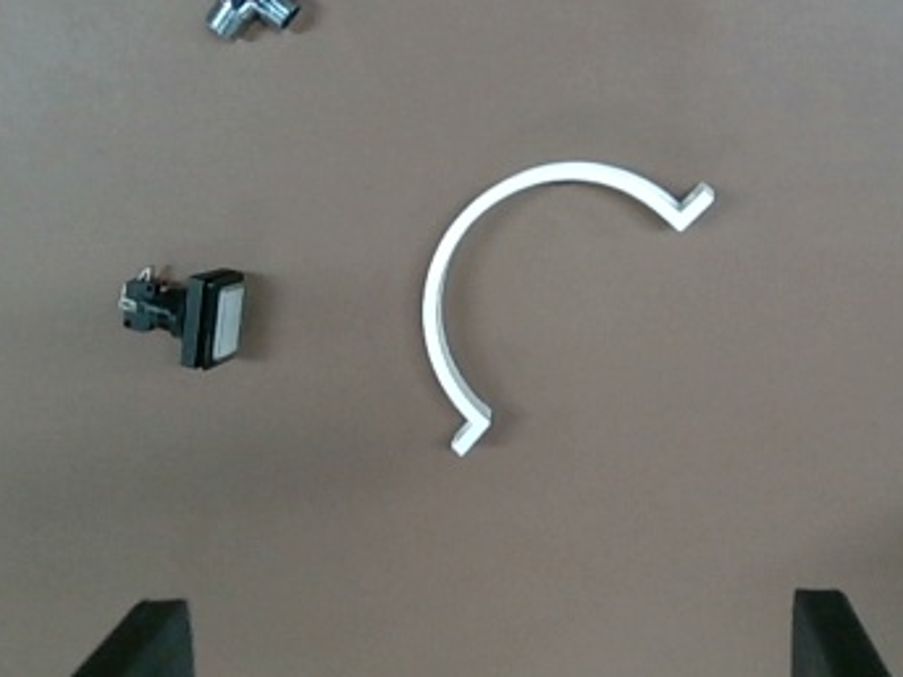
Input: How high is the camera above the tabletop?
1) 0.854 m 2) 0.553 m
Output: 2) 0.553 m
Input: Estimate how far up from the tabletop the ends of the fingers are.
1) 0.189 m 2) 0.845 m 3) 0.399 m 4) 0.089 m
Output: 3) 0.399 m
